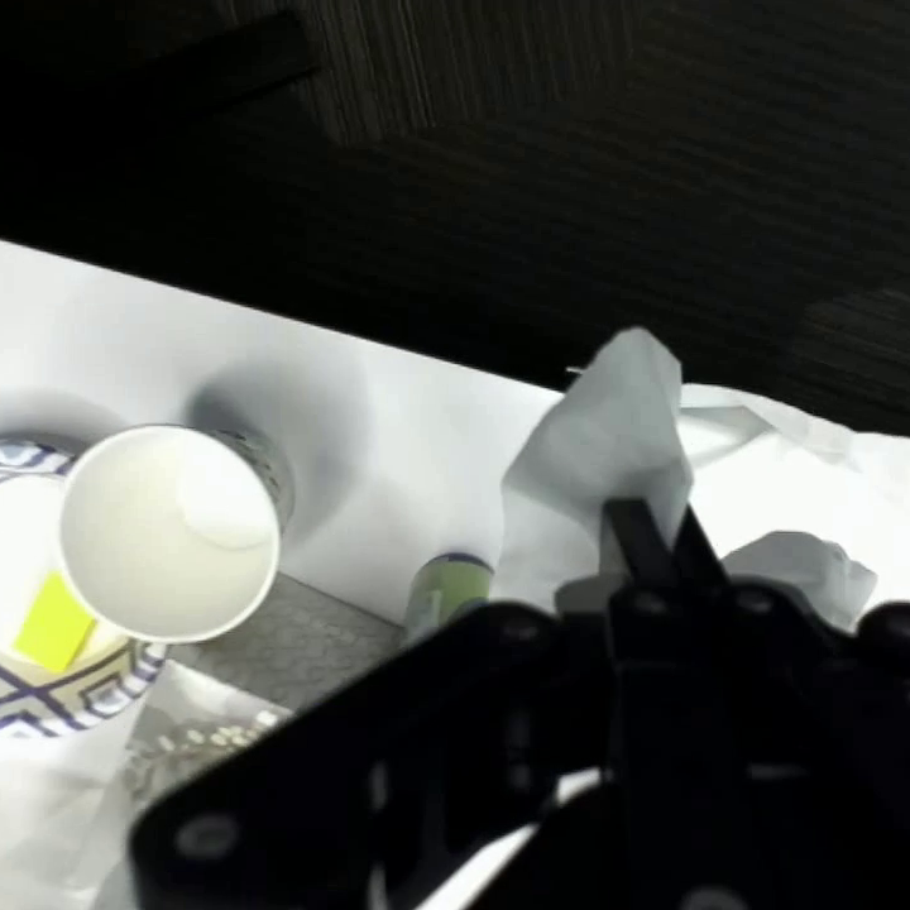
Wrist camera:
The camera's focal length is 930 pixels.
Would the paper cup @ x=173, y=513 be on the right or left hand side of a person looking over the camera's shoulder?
left
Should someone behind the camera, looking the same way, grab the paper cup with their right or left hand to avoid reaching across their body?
left
